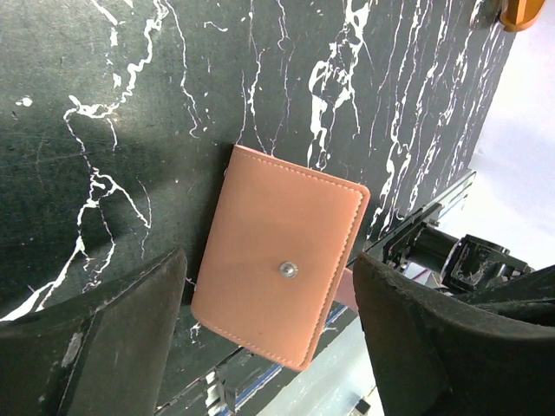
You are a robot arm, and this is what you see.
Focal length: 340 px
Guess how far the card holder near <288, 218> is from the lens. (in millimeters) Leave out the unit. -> 173
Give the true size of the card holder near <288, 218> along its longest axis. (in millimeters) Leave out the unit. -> 105
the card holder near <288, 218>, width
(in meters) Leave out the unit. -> 0.074
